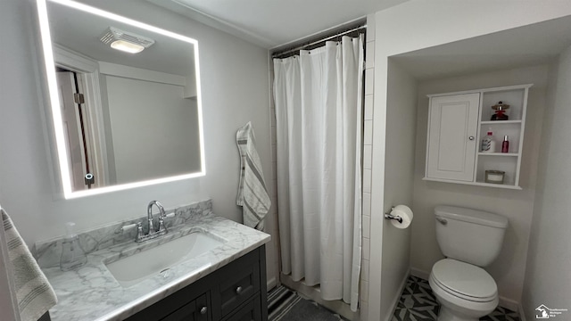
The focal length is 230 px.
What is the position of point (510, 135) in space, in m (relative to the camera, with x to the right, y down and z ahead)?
(1.75, -0.19, 1.75)

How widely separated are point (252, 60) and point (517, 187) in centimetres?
222

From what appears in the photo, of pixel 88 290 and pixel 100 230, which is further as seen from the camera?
pixel 100 230

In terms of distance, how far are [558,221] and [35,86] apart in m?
2.68

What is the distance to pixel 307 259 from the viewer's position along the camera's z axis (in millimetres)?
1927

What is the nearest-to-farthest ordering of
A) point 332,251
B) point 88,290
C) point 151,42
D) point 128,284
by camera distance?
point 88,290 < point 128,284 < point 151,42 < point 332,251

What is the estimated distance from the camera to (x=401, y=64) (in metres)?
1.58

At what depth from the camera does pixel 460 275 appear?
1647 mm

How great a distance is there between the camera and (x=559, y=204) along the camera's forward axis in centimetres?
125

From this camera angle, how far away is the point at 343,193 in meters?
1.66

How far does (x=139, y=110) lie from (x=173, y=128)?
8.3 inches

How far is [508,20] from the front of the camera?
42.2 inches

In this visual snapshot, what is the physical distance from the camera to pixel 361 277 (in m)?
1.65

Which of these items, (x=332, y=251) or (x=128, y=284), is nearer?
(x=128, y=284)

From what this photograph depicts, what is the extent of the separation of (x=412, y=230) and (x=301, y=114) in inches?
65.1

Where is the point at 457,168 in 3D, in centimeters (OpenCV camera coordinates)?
(141, 7, 185)

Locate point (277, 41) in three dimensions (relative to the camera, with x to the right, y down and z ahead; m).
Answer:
(-0.07, -0.98, 1.84)

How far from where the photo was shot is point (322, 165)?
5.70ft

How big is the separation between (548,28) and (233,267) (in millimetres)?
1928

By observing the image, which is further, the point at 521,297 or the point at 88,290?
the point at 521,297

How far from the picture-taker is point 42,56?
3.25 ft

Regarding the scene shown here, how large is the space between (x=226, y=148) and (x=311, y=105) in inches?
29.6

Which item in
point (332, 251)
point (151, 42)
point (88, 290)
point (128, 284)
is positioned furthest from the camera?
point (332, 251)
